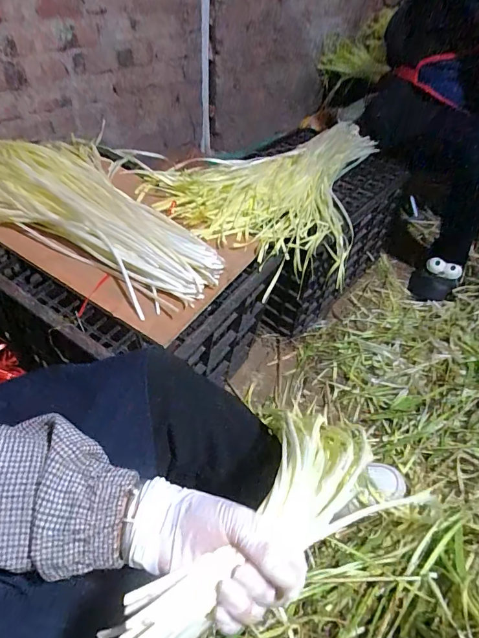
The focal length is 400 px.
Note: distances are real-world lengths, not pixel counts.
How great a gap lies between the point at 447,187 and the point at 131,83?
104.0 centimetres

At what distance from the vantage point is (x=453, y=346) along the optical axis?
2.906 ft

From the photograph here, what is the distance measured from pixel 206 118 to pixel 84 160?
2.671 feet

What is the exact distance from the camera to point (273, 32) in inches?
55.12

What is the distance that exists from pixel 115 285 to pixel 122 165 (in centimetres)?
34.9

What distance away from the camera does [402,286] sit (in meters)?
1.14

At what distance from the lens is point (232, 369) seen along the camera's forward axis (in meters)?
0.90

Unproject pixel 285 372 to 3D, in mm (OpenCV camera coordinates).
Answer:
(104, 119, 904)

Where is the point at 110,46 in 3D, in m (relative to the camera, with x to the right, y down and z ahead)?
(-0.329, -0.694, 1.031)

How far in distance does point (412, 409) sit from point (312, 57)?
160.6 centimetres

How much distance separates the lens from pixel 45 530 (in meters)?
0.29

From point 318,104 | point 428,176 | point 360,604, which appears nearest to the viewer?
point 360,604

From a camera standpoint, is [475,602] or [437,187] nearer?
[475,602]

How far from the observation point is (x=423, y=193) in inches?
54.26

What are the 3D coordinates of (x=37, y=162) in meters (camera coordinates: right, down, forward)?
(-0.345, -0.268, 0.691)

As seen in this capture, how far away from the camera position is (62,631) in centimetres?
41.9

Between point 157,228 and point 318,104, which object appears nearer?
point 157,228

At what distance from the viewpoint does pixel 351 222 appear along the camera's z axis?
0.87 m

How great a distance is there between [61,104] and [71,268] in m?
0.65

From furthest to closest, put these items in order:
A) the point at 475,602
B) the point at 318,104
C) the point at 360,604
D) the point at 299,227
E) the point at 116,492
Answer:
the point at 318,104
the point at 299,227
the point at 360,604
the point at 475,602
the point at 116,492

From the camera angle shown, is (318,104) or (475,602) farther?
(318,104)

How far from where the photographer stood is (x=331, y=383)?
2.889 ft

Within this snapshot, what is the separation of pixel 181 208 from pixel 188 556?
22.03 inches
